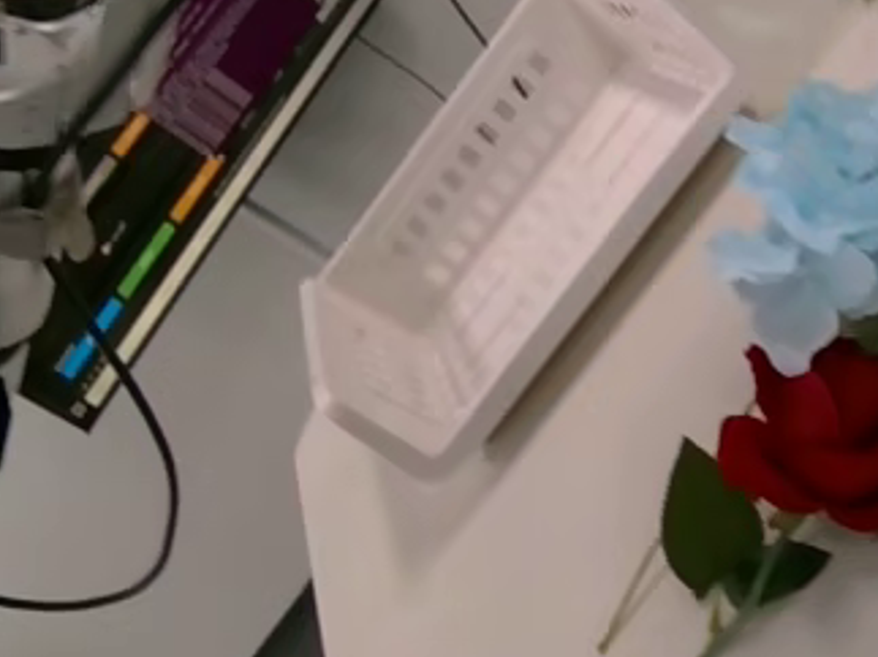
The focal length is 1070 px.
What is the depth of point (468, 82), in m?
0.91
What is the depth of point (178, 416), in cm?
249.0
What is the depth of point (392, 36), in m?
2.39
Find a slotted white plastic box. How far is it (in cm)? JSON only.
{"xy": [593, 99], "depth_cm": 92.7}
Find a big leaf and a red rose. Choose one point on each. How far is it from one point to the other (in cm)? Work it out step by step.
Big leaf: pixel (702, 528), depth ≈ 44.9 cm
Red rose: pixel (852, 438), depth ≈ 41.2 cm
Difference across the image ≈ 6.9 cm
Depth difference = 44.9 - 41.2 = 3.7 cm
Straight-line distance = √(difference across the image² + depth difference²) = √(6.9² + 3.7²) = 7.8 cm
